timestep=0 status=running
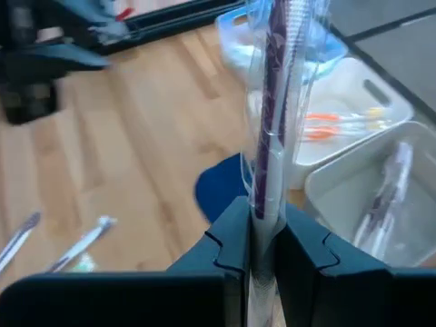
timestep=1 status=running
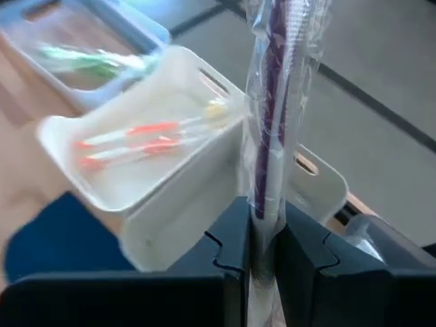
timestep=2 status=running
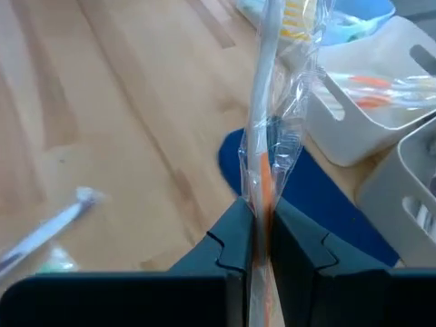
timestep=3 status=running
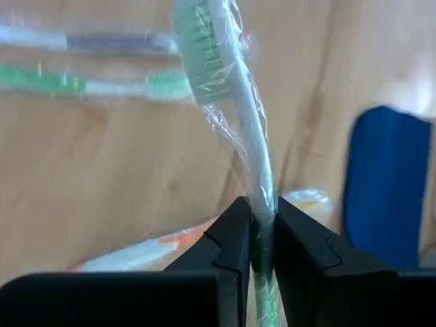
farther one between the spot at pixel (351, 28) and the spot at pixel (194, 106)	spot at pixel (351, 28)
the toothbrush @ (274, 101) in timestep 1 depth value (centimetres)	8.4
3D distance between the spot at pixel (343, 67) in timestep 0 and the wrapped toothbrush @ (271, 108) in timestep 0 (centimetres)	42.6
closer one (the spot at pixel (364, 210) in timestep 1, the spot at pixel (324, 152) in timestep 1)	spot at pixel (364, 210) in timestep 1
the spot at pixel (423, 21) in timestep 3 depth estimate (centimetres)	29.0
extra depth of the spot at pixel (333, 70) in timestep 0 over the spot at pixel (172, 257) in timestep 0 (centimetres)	8.0
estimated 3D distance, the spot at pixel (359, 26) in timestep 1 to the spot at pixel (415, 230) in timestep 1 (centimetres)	135.8
